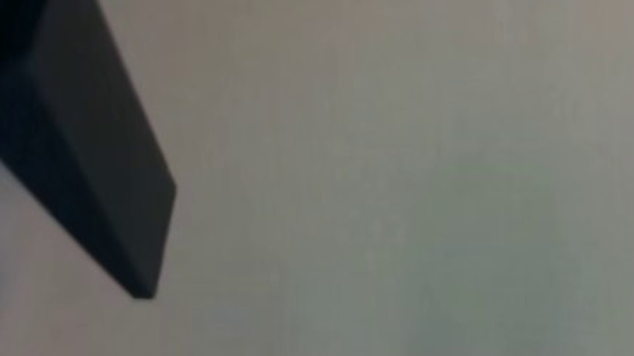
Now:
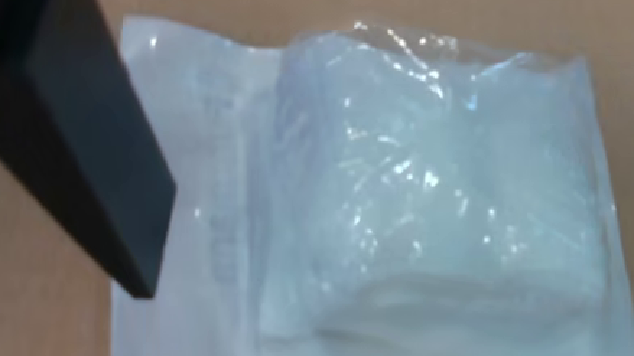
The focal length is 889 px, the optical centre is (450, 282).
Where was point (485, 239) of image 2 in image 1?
out of view
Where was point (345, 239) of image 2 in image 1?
out of view
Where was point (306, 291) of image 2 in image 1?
out of view
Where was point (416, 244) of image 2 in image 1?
out of view
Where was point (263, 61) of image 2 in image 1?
out of view
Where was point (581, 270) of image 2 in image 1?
out of view
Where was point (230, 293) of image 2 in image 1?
out of view
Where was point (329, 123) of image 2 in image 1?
out of view
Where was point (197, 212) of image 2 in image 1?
out of view
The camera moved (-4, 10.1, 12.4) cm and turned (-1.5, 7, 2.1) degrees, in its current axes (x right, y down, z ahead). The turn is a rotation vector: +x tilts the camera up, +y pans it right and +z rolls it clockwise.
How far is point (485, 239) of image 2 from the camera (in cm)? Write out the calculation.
In image 1: out of view, so can't triangulate
Estimated depth: about 12.4 cm
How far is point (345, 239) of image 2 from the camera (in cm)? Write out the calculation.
In image 1: out of view, so can't triangulate
Estimated depth: about 11.9 cm
